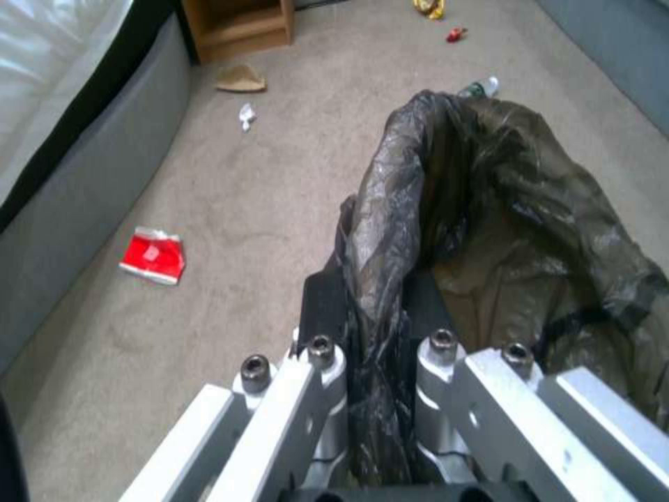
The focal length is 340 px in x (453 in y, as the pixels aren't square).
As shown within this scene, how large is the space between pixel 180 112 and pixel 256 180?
0.396 metres

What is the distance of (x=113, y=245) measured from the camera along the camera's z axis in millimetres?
838

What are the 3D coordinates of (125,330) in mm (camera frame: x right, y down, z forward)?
(-423, 113, 693)

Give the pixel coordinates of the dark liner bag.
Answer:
(481, 230)

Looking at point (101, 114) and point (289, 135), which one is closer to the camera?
point (101, 114)

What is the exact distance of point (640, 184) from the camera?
0.709 m

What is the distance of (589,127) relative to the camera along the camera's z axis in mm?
830

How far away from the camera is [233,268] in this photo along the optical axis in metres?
0.753

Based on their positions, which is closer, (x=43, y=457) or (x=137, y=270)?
(x=43, y=457)

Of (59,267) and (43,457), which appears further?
(59,267)

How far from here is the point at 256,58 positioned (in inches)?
52.47

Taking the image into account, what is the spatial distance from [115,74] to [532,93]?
3.654 feet

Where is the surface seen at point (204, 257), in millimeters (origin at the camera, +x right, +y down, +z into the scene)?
(-294, 3, 779)

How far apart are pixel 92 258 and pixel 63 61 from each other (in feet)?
1.056

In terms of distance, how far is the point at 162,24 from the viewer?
1060mm

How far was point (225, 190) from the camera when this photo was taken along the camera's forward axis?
2.982 ft

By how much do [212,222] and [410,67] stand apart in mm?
736

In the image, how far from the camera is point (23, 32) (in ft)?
1.995
